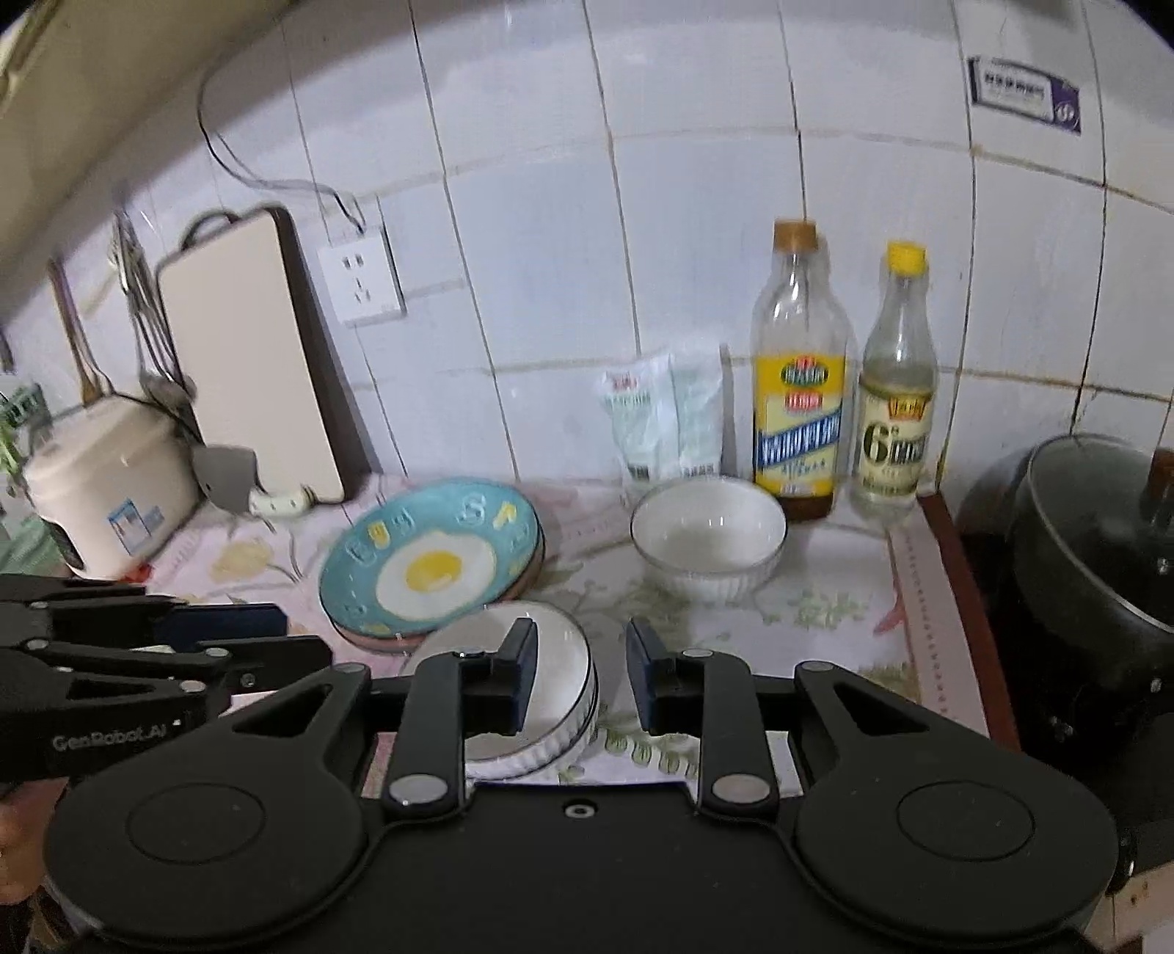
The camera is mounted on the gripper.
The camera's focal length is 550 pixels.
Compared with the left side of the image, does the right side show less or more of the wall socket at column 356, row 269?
Less
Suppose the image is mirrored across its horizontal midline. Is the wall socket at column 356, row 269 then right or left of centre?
Left
